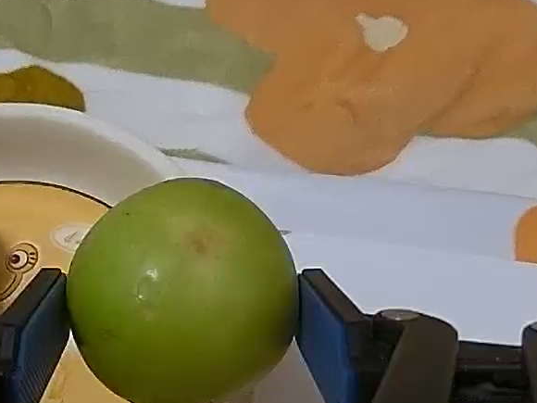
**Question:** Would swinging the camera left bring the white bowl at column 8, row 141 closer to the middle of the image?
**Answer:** Yes

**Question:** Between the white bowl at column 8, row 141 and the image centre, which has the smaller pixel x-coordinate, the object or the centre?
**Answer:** The object

